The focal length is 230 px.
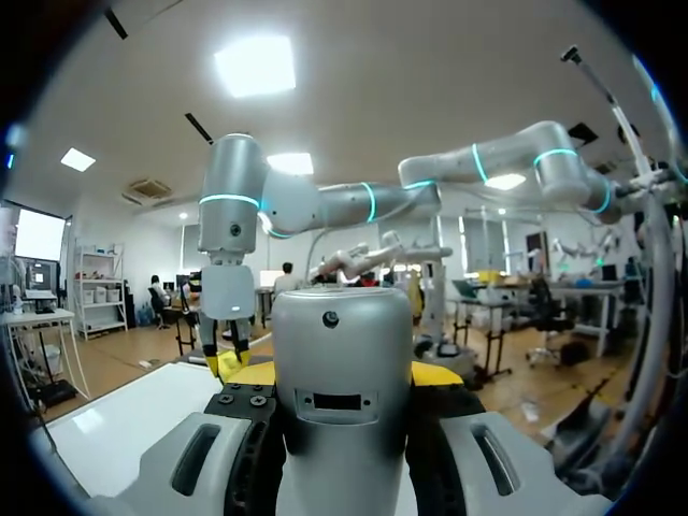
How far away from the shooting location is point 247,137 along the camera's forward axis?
0.965 ft

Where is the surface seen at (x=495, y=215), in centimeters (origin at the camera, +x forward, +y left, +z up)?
(439.0, -336.1, 115.7)

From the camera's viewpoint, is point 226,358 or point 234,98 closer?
point 226,358

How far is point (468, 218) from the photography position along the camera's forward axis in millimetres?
4633

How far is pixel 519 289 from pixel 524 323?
0.62 metres

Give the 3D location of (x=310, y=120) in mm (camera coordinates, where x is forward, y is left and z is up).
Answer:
(2074, 420, 1561)

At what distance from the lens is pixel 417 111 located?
6.211ft

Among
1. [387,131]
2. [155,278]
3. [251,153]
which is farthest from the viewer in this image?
[155,278]

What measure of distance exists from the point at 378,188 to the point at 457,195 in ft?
14.09

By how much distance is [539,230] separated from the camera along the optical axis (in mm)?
4010

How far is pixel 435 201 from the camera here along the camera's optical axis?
0.56m

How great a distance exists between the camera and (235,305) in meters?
0.29

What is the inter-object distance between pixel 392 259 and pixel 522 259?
447.0cm

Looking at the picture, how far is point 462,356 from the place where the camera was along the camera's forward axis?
1.63 m

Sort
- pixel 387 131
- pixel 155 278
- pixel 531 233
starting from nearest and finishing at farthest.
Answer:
pixel 387 131, pixel 155 278, pixel 531 233

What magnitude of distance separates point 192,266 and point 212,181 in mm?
5237

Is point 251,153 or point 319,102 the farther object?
point 319,102

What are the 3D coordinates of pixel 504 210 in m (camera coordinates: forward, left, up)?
(4.333, -3.650, 1.305)

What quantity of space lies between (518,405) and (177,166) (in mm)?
4614

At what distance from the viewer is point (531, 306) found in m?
3.06

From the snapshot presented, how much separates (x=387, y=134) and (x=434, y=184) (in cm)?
230.1

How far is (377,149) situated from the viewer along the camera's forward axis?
273.8cm
